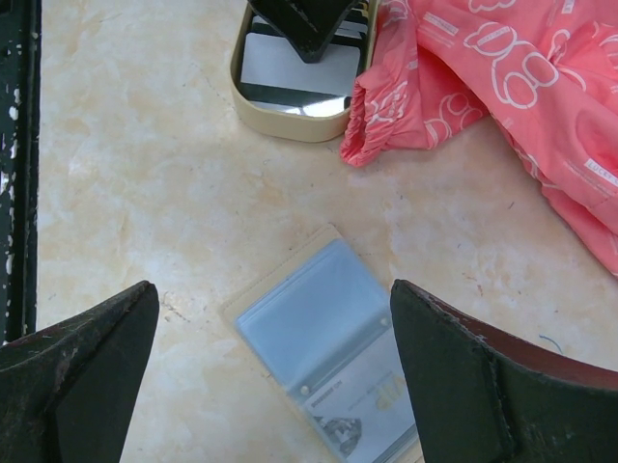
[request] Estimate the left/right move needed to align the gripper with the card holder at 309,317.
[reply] Something like 0.021m right.
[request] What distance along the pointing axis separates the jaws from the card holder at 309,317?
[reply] Roughly 0.061m.
